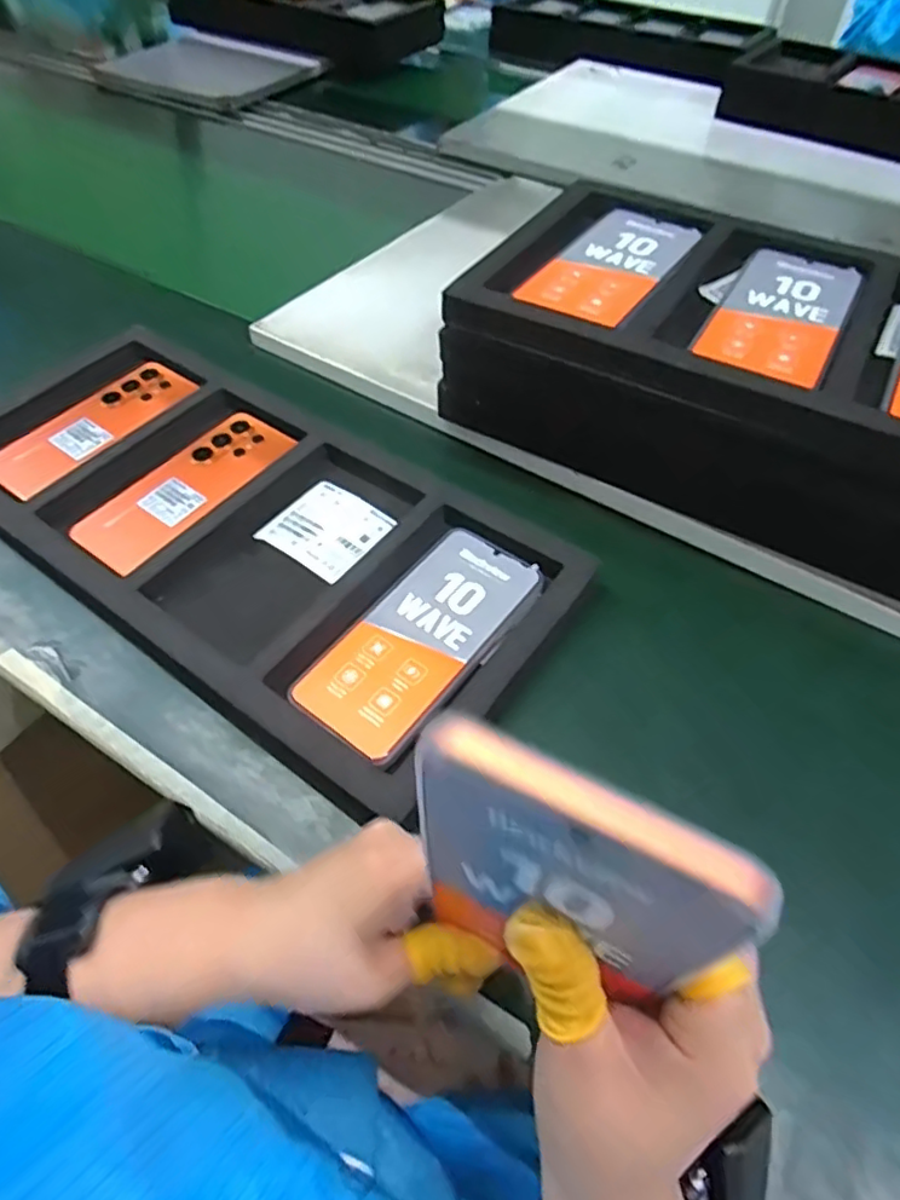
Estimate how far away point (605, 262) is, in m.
0.48
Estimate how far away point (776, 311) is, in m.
0.44
